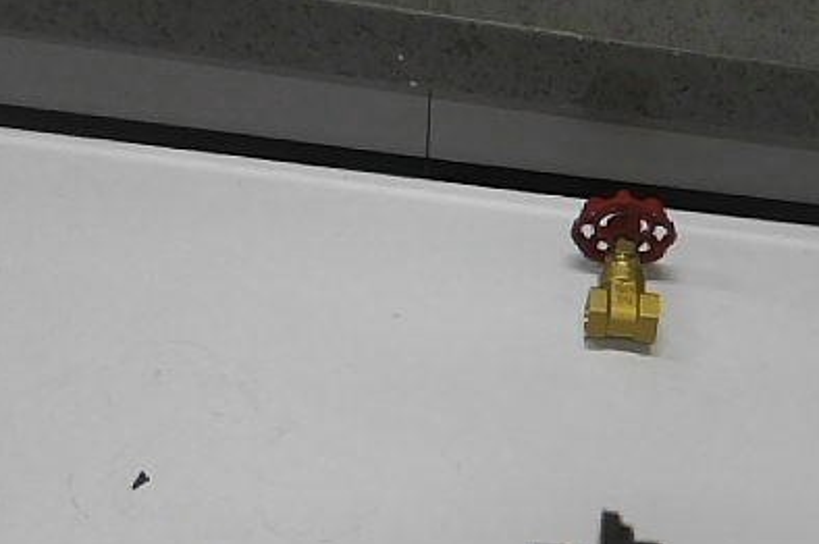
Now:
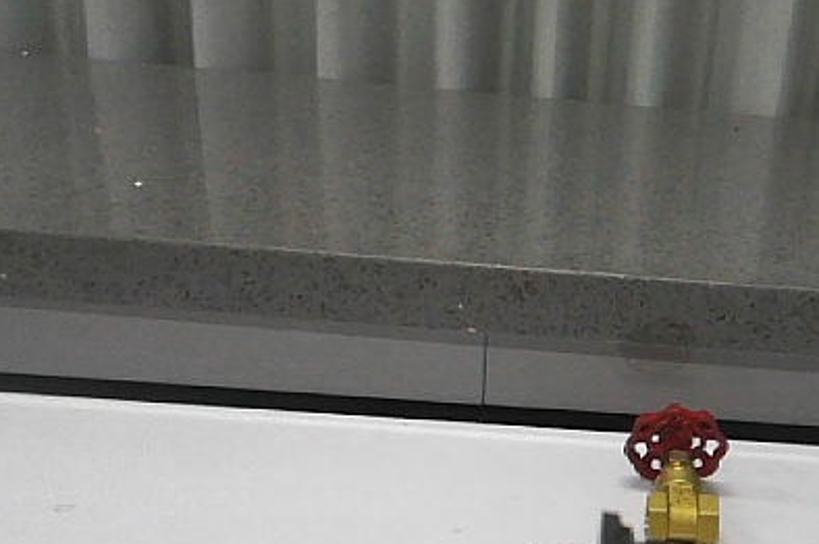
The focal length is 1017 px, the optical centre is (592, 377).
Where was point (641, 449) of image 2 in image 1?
[587, 231]
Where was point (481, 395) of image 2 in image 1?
[424, 148]
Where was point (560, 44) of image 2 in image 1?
out of view
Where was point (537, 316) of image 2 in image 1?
[484, 72]
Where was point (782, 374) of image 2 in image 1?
[742, 148]
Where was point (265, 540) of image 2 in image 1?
[198, 320]
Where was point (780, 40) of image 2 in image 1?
out of view
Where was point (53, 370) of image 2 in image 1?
out of view
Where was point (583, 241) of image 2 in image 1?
out of view
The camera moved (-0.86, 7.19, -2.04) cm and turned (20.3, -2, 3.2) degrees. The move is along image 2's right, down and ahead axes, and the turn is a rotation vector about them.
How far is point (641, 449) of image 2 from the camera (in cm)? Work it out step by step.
In image 1: (587, 231)
Lens distortion: small
Without the rotation = (587, 231) rotated by (-20.3, 2, -3.2) degrees = (625, 595)
Shift in y = 595 − 449 = 146 px
Pixels from centre = 595 − 377 = 218 px
Depth = (focal length × move down − pixels from centre × move ahead) / shift = (1017 × 7.19 − 218 × (-2.04)) / 146 = (7312.23 − (-444.72)) / 146 = 7756.95 / 146 = 53.1 cm
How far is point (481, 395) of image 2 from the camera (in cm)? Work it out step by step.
In image 1: (424, 148)
Lens distortion: small
Without the rotation = (424, 148) rotated by (-20.3, 2, -3.2) degrees = (461, 522)
Shift in y = 522 − 395 = 127 px
Pixels from centre = 522 − 377 = 145 px
Depth = (focal length × move down − pixels from centre × move ahead) / shift = (1017 × 7.19 − 145 × (-2.04)) / 127 = (7312.23 − (-295.8)) / 127 = 7608.03 / 127 = 59.9 cm
